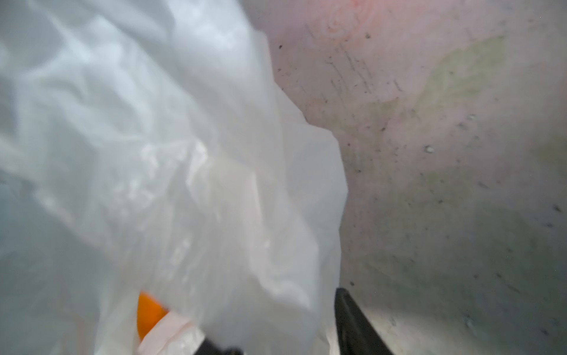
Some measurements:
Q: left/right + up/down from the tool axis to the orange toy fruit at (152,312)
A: 0.081 metres left and 0.030 metres down
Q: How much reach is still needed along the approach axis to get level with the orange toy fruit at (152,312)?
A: 0.015 metres
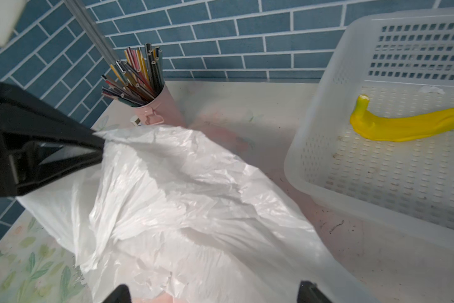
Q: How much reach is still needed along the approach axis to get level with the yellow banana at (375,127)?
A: 0.260 metres
